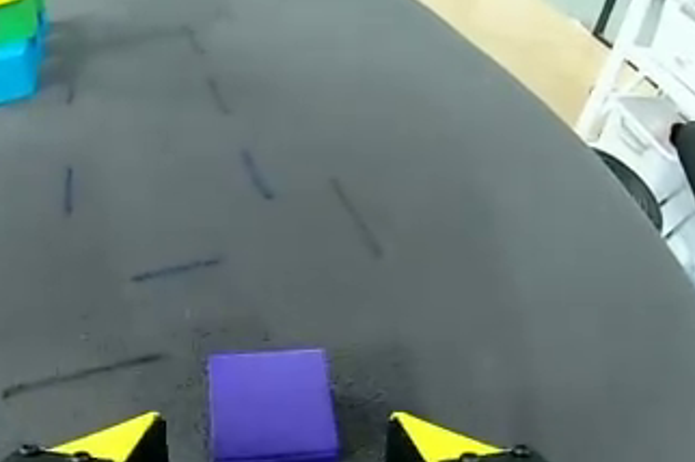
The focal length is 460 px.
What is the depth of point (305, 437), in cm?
10.2
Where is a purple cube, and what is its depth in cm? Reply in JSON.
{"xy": [270, 396], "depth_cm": 10.8}
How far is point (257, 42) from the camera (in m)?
0.279
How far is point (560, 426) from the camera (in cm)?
13.5
